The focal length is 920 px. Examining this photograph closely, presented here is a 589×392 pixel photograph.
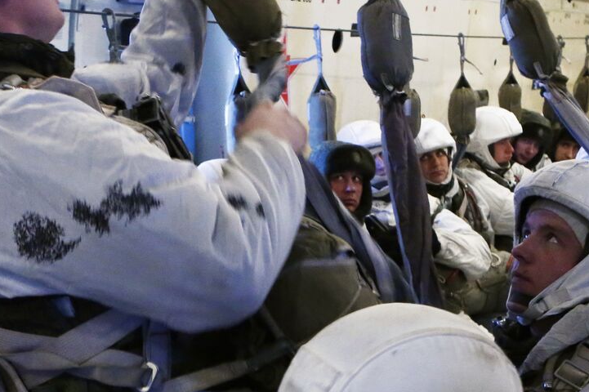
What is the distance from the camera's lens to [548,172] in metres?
2.15

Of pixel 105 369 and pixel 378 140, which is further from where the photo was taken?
pixel 378 140

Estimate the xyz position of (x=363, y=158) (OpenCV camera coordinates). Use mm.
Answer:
(274, -149, 3600)

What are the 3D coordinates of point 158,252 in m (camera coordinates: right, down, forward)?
(-0.18, 0.07, 1.19)

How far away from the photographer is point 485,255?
4009mm

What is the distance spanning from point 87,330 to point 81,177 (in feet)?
0.83

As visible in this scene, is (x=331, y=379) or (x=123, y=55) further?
(x=123, y=55)

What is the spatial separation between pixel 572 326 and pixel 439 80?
4065mm

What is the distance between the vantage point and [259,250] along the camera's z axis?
1247mm

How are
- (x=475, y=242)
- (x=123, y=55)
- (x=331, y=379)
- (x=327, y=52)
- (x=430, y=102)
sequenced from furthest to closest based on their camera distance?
(x=430, y=102) → (x=327, y=52) → (x=475, y=242) → (x=123, y=55) → (x=331, y=379)

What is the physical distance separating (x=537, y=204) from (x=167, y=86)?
92 cm

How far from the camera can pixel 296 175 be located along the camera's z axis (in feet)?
4.35

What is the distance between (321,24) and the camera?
4611 millimetres

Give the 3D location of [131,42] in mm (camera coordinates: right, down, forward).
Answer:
(-327, -309, 1862)

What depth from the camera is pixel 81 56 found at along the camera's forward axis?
4196 millimetres

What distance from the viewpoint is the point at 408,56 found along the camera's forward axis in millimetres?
2296

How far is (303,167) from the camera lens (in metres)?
1.61

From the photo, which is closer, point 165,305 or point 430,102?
point 165,305

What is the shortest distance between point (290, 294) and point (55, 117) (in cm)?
43

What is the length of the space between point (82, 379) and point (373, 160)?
2.85 metres

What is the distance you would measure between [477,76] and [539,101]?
1260 mm

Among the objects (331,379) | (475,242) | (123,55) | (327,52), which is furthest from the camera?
(327,52)

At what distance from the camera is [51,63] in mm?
1421
